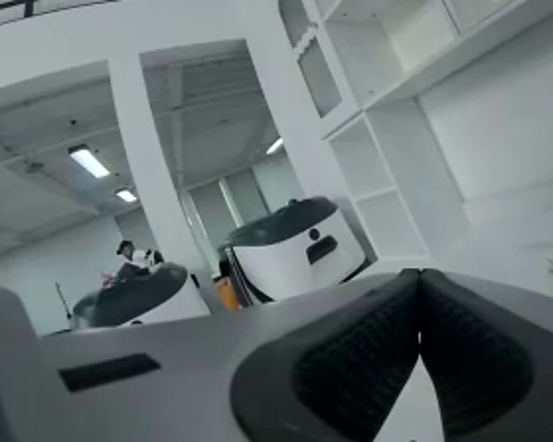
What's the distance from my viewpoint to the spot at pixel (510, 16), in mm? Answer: The depth is 342 millimeters.
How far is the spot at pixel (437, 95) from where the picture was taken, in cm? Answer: It's about 80.1 centimeters away.
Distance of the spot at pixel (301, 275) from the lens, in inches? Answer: Its depth is about 54.2 inches.
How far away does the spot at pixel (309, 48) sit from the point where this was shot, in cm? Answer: Maybe 93.1 centimeters.
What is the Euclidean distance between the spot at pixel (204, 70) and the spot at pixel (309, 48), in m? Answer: Estimated: 1.909 meters.
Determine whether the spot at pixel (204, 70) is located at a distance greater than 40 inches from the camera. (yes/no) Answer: Yes
